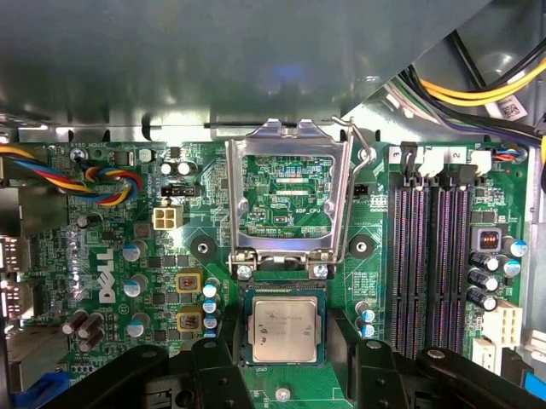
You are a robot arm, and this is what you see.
**Question:** As seen in the photo, which lies farther from the camera: the cpu at column 286, row 329 or pixel column 227, row 352?
**Answer:** cpu at column 286, row 329

**Question:** As seen in the photo, which lies farther from the camera: pixel column 461, row 150 or pixel column 82, row 46?
**Answer:** pixel column 461, row 150

**Question:** From the camera, how far is the white connector at column 168, row 217, in centimetres? Leave out the unit.
**Answer:** 14.8

**Question:** how far the white connector at column 168, row 217 from pixel column 137, row 241
(Unit: centimetres) Leave out the unit.
**Answer:** 2.3

**Question:** For this image, determine the depth of pixel column 526, row 129. (Unit: centimetres) Leave out the unit.
**Answer:** 14.4

